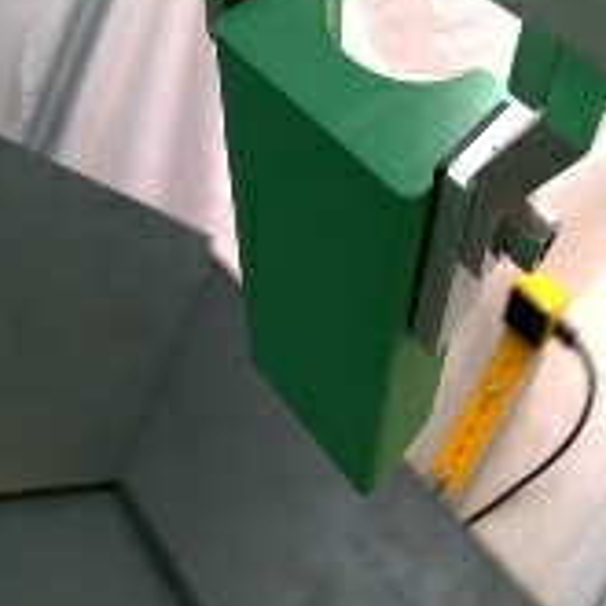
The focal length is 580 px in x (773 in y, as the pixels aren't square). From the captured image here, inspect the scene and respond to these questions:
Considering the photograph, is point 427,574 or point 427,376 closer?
point 427,376

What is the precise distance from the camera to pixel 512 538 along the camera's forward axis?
0.561 meters

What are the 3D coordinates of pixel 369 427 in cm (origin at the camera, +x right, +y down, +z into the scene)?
(1.7, 2.4, 14.6)

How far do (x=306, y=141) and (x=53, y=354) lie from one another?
0.406 metres

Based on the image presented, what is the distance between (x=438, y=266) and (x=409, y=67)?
0.612 meters

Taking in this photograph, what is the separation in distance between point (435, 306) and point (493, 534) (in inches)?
20.21

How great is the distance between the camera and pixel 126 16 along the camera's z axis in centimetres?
91.4

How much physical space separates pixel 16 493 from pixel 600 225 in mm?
545

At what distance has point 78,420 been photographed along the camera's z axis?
478mm

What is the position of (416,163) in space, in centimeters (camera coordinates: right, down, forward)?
(2.1, -1.9, 10.5)

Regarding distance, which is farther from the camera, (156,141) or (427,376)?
(156,141)

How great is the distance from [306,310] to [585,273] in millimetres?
494

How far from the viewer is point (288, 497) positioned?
0.502 meters

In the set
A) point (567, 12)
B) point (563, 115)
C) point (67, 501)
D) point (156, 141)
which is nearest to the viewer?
point (567, 12)

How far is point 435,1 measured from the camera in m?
0.672

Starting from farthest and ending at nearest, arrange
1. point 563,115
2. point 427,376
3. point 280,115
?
point 427,376, point 280,115, point 563,115

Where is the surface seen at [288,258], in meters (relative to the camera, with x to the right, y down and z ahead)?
(-0.004, -0.008, 0.140)

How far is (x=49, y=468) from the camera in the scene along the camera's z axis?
1.472ft

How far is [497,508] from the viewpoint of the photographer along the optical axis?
1.873 feet

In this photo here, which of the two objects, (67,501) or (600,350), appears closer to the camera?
(67,501)

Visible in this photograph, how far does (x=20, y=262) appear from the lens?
447 millimetres

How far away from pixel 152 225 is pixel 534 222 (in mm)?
518

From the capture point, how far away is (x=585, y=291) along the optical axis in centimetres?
55.4
